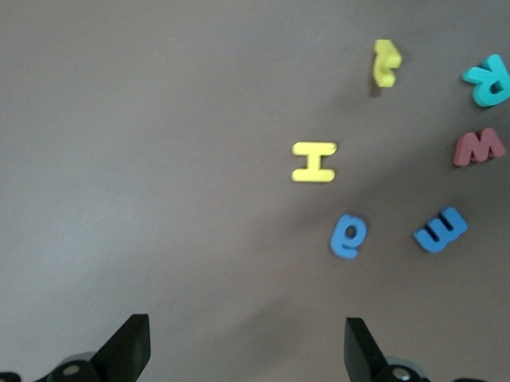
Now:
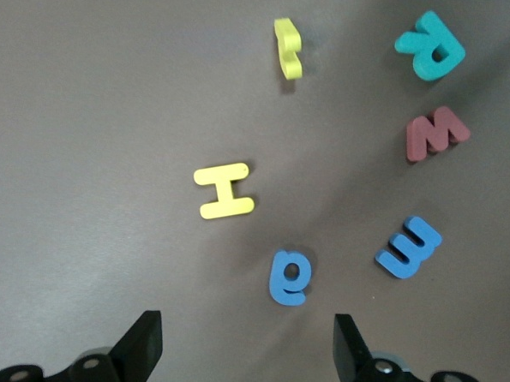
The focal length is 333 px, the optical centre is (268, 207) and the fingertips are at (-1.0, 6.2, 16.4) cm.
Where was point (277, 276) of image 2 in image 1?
[339, 233]
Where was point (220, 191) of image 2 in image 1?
[311, 162]
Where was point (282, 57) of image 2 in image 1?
[379, 69]
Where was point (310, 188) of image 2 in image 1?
[377, 171]
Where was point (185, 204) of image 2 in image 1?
[280, 166]
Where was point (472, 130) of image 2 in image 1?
[507, 150]
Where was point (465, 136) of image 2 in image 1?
[501, 153]
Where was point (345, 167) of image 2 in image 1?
[405, 160]
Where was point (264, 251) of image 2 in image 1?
[333, 212]
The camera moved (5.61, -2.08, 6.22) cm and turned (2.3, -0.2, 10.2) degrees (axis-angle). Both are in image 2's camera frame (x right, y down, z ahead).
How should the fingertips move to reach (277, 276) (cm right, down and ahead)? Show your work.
Match in image 1: (339, 233)
Lens distortion: small
Without the rotation = (339, 233) rotated by (-2.3, 0.2, -10.2) degrees = (345, 233)
Disparity in x = 345 - 277 = 68 px
Pixels from centre = 345 - 268 = 77 px
Depth = (focal length * move right - pixels from centre * move ahead) / disparity = (333 * 5.61 - 77 * 6.22) / 68 = (1868.13 - 478.94) / 68 = 1389.19 / 68 = 20.4 cm
Right of the camera = (x - centre x) * depth / focal length = (277 - 268) * 20.4 / 333 = 0.6 cm
Down from the camera = (y - centre y) * depth / focal length = (276 - 207) * 20.4 / 333 = 4.2 cm
From the fingertips = (right, down, depth) - fingertips = (0.6, 4.2, 20.4) - (-1.0, 6.2, 16.4) = (1.6, -2.0, 4.0) cm
Between the fingers? no
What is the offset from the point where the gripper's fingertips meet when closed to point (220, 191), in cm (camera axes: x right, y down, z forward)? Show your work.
Match in image 1: (311, 162)
Lens distortion: small
Without the rotation = (311, 162) rotated by (-2.3, 0.2, -10.2) degrees = (305, 169)
Disparity in x = 305 - 220 = 85 px
Pixels from centre = 305 - 268 = 37 px
Depth = (focal length * move right - pixels from centre * move ahead) / disparity = (333 * 5.61 - 37 * 6.22) / 85 = (1868.13 - 230.14) / 85 = 1637.99 / 85 = 19.3 cm
Right of the camera = (x - centre x) * depth / focal length = (220 - 268) * 19.3 / 333 = -2.8 cm
Down from the camera = (y - centre y) * depth / focal length = (191 - 207) * 19.3 / 333 = -0.9 cm
From the fingertips = (right, down, depth) - fingertips = (-2.8, -0.9, 19.3) - (-1.0, 6.2, 16.4) = (-1.8, -7.1, 2.9) cm
Between the fingers? no
